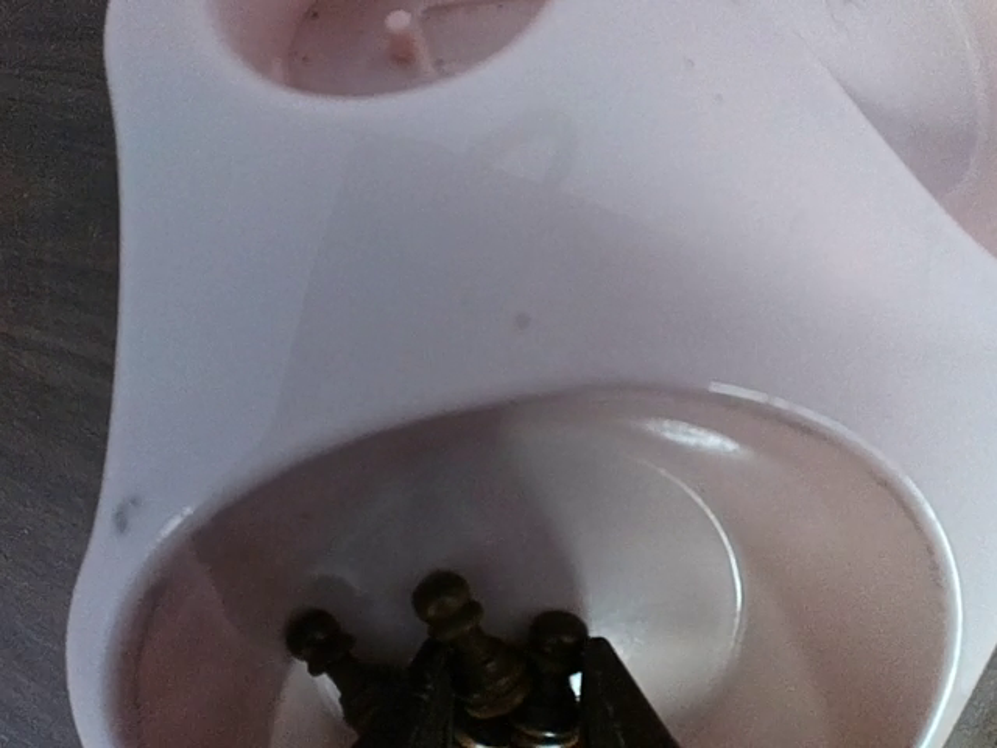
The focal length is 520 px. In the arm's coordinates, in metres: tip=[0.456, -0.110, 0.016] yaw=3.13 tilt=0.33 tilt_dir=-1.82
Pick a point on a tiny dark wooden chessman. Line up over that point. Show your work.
Tiny dark wooden chessman: pixel (472, 692)
Going straight down, the gripper lands at: (518, 660)
Gap right in the image ≈ -0.009 m
Gap up in the image ≈ -0.001 m
Image right, in the arm's axes = (cos(yaw), sin(yaw)) = (cos(3.13), sin(3.13)) = (-1.000, 0.012)
Image up, in the arm's axes = (-sin(yaw), cos(yaw)) = (-0.012, -1.000)
Move = gap right · image right + gap up · image up = -0.009 · (-1.000, 0.012) + (-0.001) · (-0.012, -1.000) = (0.009, 0.001) m
New position = tip + move = (0.456, -0.110) + (0.009, 0.001) = (0.465, -0.109) m
Distance to move = √(0.009² + 0.001²) = 0.009 m
Already lined up (within 0.02 m)? 0.009 < 0.02, so yes
